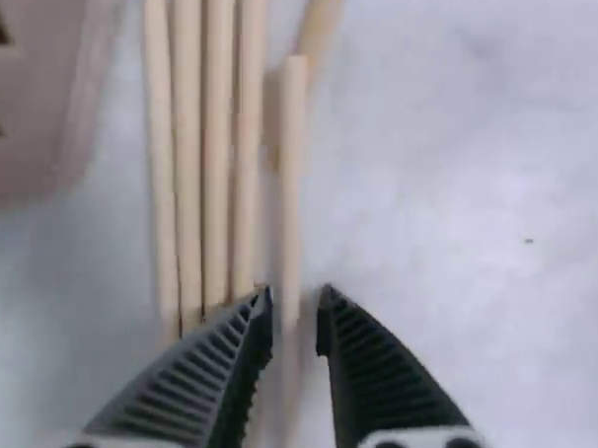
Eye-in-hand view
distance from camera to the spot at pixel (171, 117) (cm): 11.4
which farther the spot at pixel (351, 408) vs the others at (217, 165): others at (217, 165)
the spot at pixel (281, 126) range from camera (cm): 11.2
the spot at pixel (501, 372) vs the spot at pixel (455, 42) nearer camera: spot at pixel (455, 42)
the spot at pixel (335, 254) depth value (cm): 12.3
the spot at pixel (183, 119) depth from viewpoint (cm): 11.4
